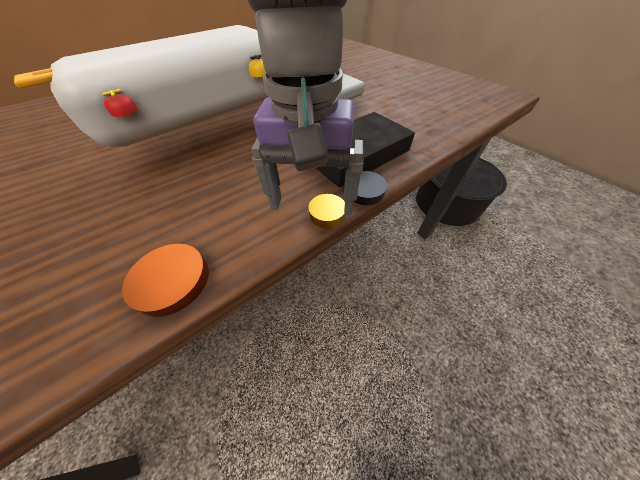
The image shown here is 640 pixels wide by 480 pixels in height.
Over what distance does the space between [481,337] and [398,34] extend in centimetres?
256.3

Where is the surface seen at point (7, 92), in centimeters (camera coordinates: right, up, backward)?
(-143.1, 67.5, -103.0)

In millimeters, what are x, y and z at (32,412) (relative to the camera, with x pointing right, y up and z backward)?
(-324, -194, -253)

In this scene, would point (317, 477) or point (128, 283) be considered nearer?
point (128, 283)

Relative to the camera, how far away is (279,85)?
18.0 cm

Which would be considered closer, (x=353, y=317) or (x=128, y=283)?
(x=128, y=283)

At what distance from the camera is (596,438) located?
2.510ft

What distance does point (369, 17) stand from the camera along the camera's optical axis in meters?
2.198

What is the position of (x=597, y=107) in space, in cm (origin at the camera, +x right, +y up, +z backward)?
(172.3, 82.3, -139.7)

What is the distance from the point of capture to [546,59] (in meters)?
1.459

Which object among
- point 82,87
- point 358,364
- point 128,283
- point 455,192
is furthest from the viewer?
point 455,192

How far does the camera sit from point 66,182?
19.45 inches

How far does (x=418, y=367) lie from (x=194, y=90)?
44.23 inches

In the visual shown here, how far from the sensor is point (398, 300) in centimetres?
106.4

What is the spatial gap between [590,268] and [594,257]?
0.093 m

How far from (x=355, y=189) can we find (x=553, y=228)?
166.0 cm

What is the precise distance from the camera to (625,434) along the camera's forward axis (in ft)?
2.525

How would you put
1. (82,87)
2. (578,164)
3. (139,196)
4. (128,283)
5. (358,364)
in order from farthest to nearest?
(578,164) > (358,364) > (139,196) > (82,87) > (128,283)

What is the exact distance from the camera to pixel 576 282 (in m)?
1.101

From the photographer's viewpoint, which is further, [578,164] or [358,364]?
[578,164]

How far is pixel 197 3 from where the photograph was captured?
48.18 inches

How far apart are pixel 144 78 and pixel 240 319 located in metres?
0.905

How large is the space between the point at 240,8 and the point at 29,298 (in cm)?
178.5
